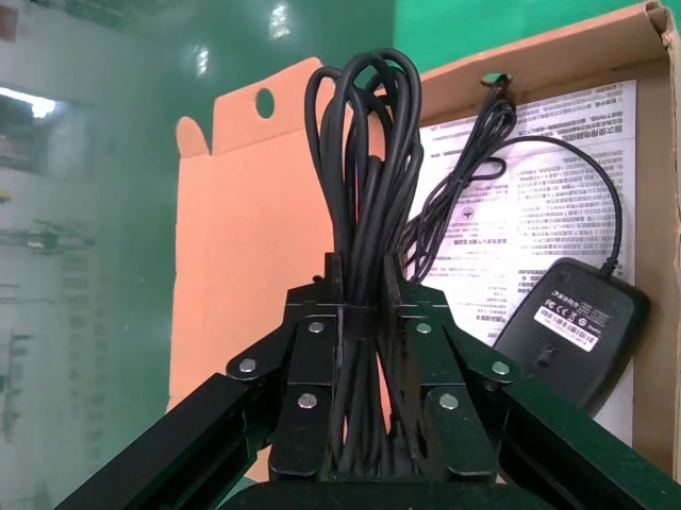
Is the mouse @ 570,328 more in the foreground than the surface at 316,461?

No

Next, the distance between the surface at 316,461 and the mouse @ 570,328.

7.1 inches

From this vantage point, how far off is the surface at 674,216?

8.3 inches

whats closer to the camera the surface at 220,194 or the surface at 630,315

The surface at 630,315

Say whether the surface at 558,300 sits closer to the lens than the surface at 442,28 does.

Yes

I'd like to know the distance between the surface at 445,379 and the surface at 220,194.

15.8 inches

